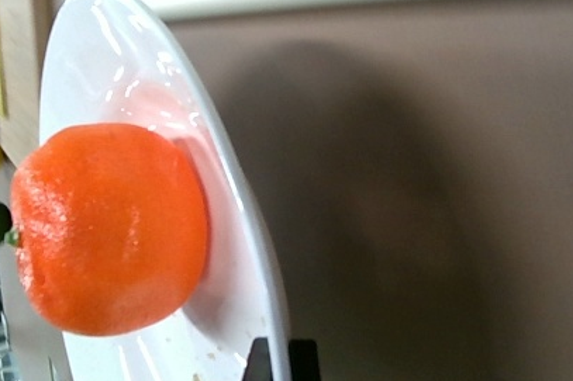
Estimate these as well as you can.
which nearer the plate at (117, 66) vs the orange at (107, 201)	the orange
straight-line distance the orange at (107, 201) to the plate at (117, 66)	7 cm
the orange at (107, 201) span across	6 cm
